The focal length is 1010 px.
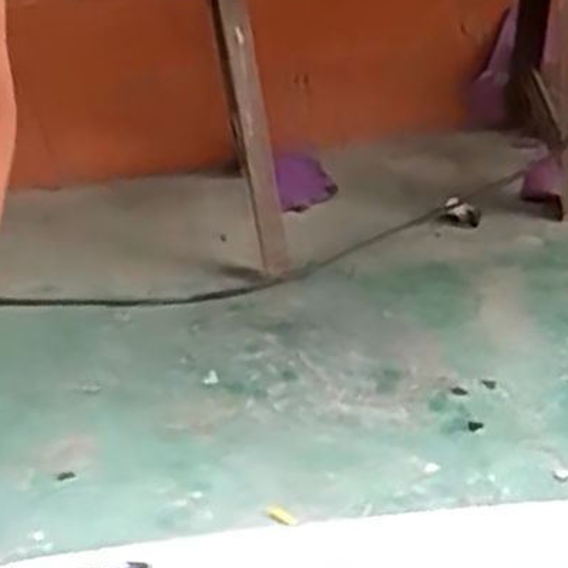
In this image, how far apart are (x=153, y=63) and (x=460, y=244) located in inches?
23.18

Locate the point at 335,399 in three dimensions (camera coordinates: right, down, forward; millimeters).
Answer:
(71, 160, 1435)

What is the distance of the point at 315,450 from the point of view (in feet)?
4.489

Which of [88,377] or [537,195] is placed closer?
[88,377]

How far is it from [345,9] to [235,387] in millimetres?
688

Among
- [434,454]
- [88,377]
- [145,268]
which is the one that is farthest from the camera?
[145,268]

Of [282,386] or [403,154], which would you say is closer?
[282,386]

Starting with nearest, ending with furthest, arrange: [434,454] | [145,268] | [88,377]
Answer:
[434,454], [88,377], [145,268]

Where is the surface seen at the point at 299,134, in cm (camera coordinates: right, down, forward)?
(2.7, -26.5, 178.0)

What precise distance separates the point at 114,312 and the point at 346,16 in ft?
2.087

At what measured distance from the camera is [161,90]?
5.554ft

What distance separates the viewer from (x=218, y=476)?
1351 mm

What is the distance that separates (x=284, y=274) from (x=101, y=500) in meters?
0.460

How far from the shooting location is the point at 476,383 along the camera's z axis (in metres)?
1.437

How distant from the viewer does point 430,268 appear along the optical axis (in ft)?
5.422

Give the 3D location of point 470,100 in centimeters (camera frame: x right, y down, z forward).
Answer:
(32.5, -32.1, 176.2)

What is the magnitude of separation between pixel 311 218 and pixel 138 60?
0.397 m

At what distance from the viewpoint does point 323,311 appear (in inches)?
61.23

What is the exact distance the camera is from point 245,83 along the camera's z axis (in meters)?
1.417

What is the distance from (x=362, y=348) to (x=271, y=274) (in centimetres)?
20.7

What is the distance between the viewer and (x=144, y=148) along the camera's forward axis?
1745 millimetres

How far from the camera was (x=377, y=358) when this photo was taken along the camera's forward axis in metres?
1.479

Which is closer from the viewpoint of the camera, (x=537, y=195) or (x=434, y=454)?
(x=434, y=454)
